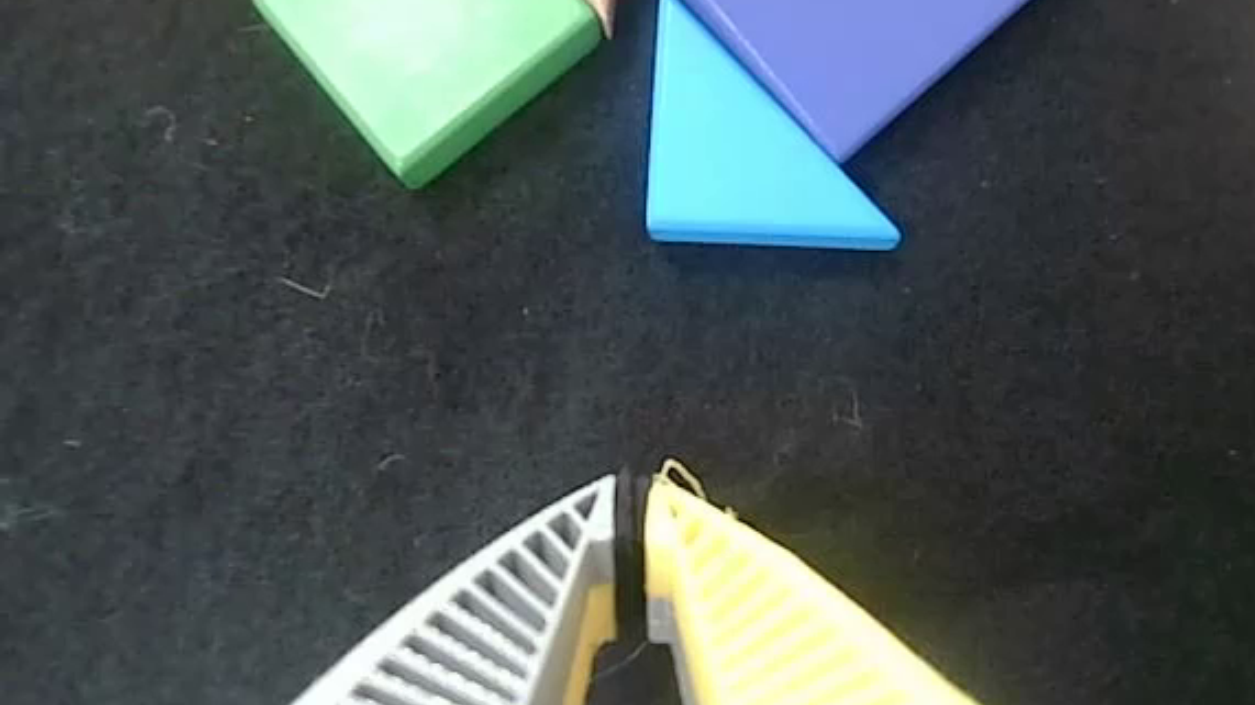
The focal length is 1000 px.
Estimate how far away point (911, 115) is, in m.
0.143
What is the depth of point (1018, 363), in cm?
13.8
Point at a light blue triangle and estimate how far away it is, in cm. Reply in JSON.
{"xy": [748, 159], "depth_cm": 14.0}
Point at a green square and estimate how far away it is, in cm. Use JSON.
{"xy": [429, 9], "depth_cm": 14.5}
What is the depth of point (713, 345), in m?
0.139
